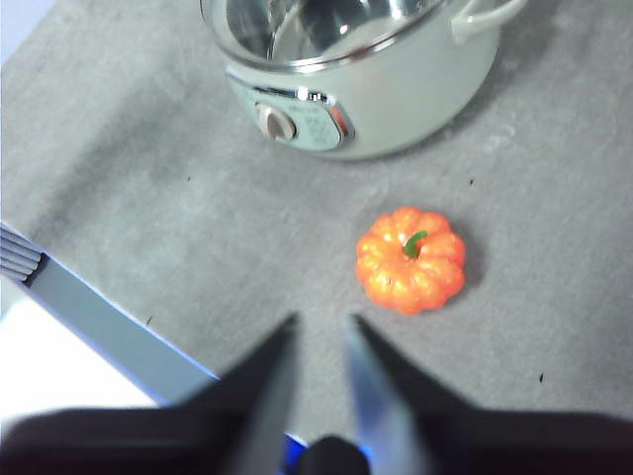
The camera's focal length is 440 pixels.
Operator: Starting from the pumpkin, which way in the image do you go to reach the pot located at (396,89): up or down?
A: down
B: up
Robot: B
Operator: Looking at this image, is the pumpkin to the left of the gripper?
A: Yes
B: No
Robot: B
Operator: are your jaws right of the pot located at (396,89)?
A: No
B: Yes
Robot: A
